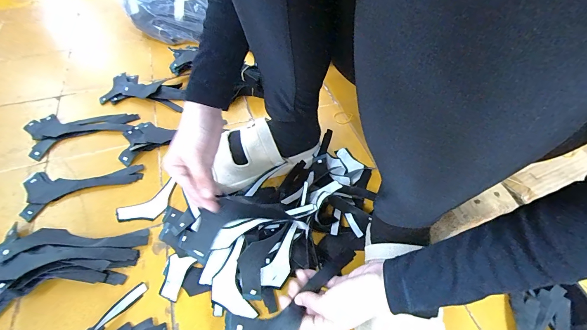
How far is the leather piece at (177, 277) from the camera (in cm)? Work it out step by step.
Endpoints: (190, 256), (168, 300)
Physical span ~ 7.3 cm
Span in pixels = sqrt((190 - 168)**2 + (300 - 256)**2) = 49 px
Focal length ~ 280 px
Distance = focal length * physical span / span in pixels = 280 * 7.3 / 49 = 41.7 cm
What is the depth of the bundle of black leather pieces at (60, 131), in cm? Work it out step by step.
Endpoints: (29, 155), (139, 116)
Physical span ~ 25.0 cm
Span in pixels = sqrt((139 - 29)**2 + (155 - 116)**2) = 117 px
Distance = focal length * physical span / span in pixels = 280 * 25.0 / 117 = 59.8 cm
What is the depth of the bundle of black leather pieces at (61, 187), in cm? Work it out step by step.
Endpoints: (19, 214), (144, 166)
Physical span ~ 24.6 cm
Span in pixels = sqrt((144 - 19)**2 + (214 - 166)**2) = 134 px
Distance = focal length * physical span / span in pixels = 280 * 24.6 / 134 = 51.4 cm
